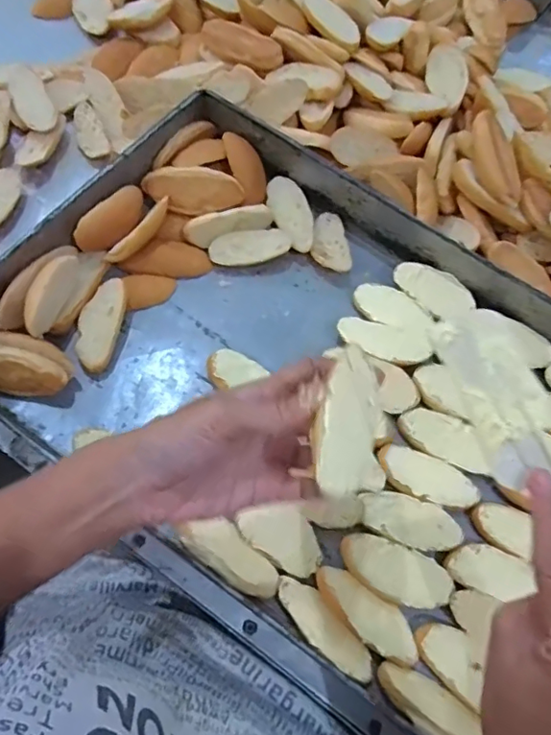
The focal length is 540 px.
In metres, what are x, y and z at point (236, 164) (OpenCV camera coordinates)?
(-0.039, -0.203, 0.540)

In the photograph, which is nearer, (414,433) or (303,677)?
(303,677)

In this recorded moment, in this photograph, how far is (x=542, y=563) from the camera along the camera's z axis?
25.2 centimetres

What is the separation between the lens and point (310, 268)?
1.787 feet

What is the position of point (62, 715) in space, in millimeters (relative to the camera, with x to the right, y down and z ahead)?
(-85, 140, 217)

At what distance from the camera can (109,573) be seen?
17.94 inches

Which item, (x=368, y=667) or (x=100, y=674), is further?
(x=368, y=667)

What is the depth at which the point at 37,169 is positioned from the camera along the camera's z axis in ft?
1.819

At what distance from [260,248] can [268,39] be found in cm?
25.8

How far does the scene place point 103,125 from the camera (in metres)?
0.568

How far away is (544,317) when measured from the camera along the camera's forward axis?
499 millimetres

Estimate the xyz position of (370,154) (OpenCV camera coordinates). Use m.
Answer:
(0.096, -0.216, 0.549)

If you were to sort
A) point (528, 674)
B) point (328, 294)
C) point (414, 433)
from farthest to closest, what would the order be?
point (328, 294), point (414, 433), point (528, 674)

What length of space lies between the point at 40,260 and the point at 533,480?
41.6 centimetres

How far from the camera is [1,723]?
0.645 ft

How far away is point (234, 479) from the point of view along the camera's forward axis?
0.312 metres

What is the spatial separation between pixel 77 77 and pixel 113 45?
0.068 m

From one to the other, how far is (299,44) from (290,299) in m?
0.285

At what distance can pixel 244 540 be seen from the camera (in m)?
0.423

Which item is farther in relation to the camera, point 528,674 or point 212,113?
point 212,113

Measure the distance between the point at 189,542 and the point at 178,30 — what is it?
1.920 ft

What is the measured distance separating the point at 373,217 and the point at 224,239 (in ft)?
0.488

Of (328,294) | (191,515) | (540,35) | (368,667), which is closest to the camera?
(191,515)
